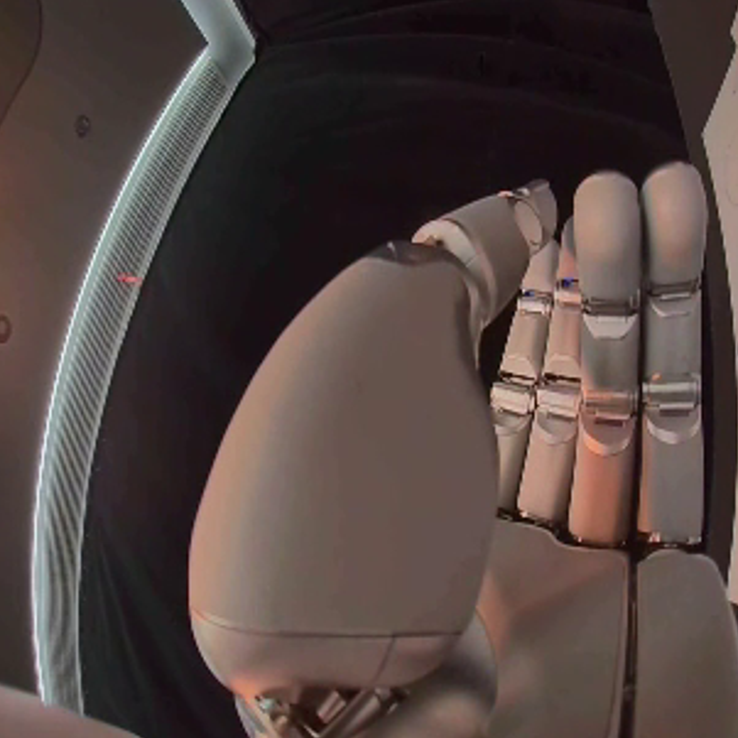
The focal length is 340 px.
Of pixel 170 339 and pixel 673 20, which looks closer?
pixel 673 20

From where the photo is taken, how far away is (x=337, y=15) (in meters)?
1.16

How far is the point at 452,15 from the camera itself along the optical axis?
2.680ft

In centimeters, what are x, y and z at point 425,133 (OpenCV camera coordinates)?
(12.1, -46.1, 72.1)

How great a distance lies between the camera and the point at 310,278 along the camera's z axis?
0.78 meters

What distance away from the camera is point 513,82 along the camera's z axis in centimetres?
64.1

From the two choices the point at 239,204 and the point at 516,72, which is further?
the point at 239,204

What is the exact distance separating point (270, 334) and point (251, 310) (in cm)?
11.3

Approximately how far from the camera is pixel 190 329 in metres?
1.00

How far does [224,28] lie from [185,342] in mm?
1384

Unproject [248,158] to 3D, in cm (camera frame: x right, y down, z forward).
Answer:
(-47.0, -59.7, 110.5)

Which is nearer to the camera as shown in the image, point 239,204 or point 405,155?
point 405,155

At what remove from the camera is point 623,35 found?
0.53 m

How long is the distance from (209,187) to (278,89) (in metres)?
0.42

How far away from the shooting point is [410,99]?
78.1 centimetres

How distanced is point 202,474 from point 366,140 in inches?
32.55

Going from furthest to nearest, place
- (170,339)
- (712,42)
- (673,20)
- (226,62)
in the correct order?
(226,62), (170,339), (673,20), (712,42)

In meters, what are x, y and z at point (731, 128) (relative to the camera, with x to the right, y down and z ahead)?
(0.325, -0.175, 0.144)

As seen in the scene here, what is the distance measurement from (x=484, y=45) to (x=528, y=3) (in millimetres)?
242

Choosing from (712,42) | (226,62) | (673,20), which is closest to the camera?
(712,42)

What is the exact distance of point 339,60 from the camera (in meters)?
1.02

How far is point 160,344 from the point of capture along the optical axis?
1073 millimetres

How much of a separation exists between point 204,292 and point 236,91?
39.10 inches
